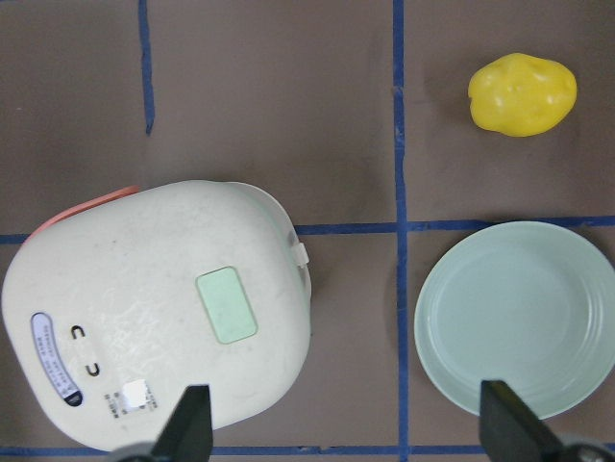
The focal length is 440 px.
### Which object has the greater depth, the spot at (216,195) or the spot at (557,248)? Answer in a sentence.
The more distant is the spot at (557,248).

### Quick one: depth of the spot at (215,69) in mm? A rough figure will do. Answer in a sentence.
It's 432 mm away.

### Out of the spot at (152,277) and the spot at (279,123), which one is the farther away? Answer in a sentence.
The spot at (279,123) is further.

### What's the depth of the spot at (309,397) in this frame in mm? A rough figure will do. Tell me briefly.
Around 469 mm.

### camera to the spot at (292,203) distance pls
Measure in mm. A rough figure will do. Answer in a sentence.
It's roughly 444 mm from the lens.

